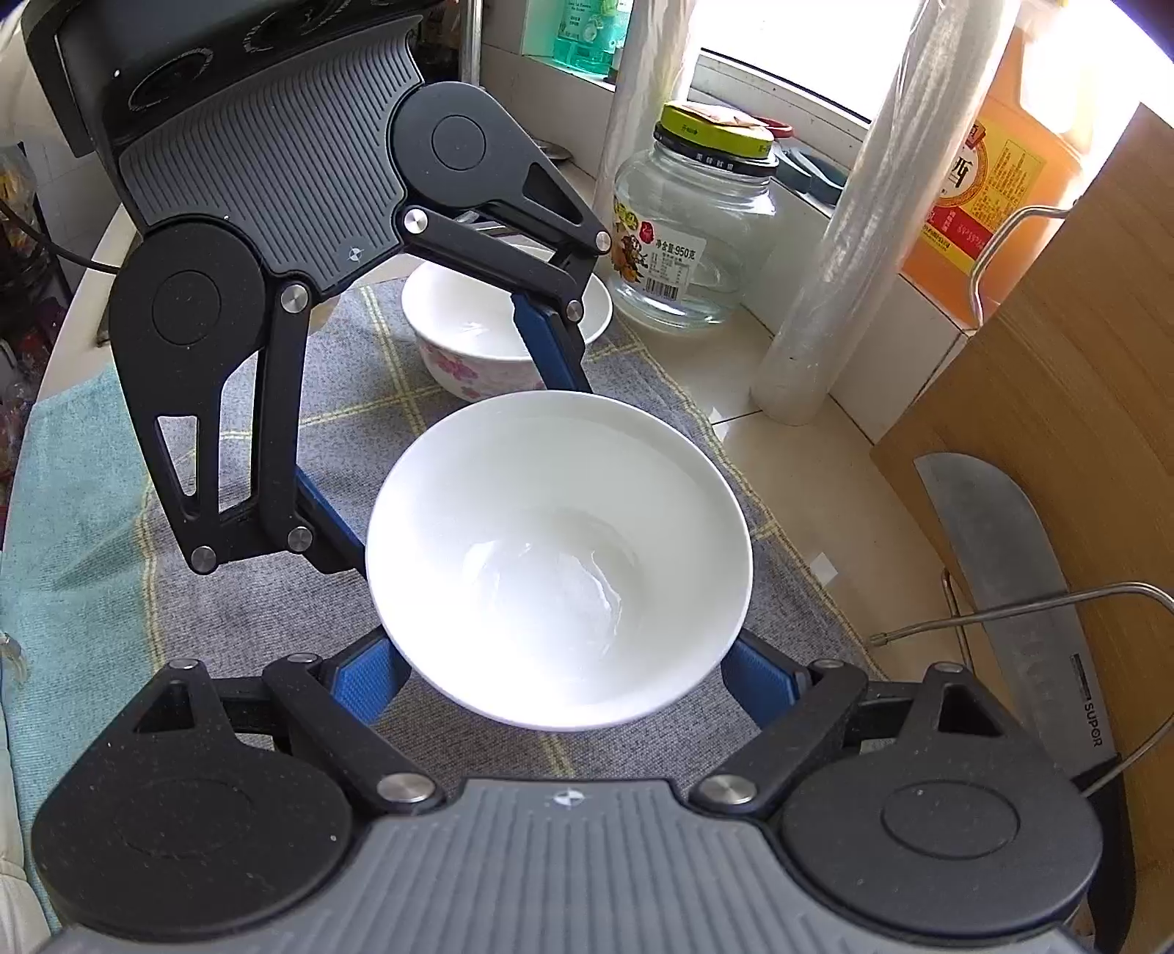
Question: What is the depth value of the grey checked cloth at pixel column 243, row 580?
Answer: 21.2cm

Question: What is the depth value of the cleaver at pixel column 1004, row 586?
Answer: 18.0cm

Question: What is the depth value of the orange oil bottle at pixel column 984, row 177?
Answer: 19.6cm

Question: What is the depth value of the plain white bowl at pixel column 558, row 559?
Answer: 16.7cm

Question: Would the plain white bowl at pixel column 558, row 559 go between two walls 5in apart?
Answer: yes

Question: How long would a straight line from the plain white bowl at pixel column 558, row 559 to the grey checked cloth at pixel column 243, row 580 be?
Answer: 14.9cm

